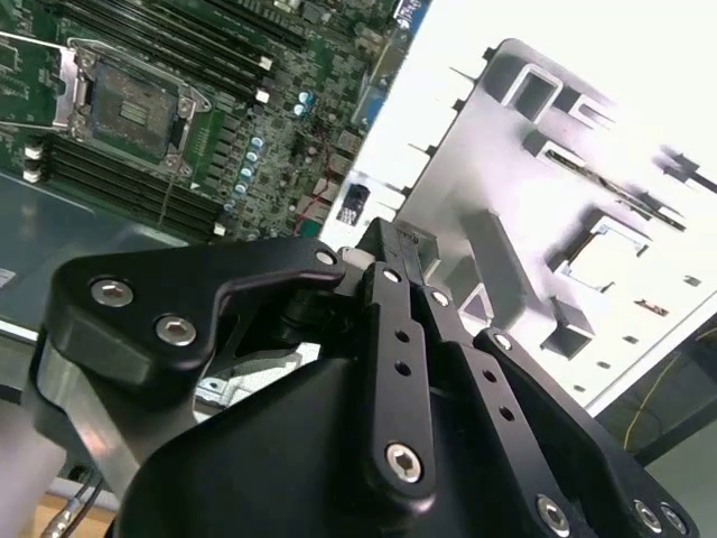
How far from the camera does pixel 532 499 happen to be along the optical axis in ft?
0.217

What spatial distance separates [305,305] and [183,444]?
0.053 m

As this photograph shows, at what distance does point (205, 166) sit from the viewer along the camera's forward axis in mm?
349

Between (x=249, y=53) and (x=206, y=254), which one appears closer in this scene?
(x=206, y=254)

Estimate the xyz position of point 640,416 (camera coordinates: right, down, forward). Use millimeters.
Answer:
(1101, 585, 1705)

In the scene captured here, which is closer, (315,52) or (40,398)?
(40,398)

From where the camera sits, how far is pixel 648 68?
31.3 cm

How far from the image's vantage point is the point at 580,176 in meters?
0.346

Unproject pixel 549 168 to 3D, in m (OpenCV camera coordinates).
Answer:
(0.154, -0.077, 0.352)

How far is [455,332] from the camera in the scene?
0.378ft

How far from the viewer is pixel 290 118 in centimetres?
32.7

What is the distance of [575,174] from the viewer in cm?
35.4

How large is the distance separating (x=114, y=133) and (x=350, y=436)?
0.344 meters

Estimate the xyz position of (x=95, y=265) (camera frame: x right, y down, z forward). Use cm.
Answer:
(-4.6, 0.0, 7.8)

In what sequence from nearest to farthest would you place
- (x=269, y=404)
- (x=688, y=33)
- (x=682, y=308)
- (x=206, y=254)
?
(x=269, y=404)
(x=206, y=254)
(x=688, y=33)
(x=682, y=308)

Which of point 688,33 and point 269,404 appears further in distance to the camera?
point 688,33

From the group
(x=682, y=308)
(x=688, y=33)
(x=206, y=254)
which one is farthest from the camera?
(x=682, y=308)

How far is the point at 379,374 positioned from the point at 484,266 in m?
0.273

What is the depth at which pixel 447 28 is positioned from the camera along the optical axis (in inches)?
6.28

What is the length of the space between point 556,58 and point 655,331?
0.969 feet

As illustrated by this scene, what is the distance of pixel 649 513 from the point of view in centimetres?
7.9

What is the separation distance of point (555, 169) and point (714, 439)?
189.7 centimetres

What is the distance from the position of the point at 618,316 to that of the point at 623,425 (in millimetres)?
1623
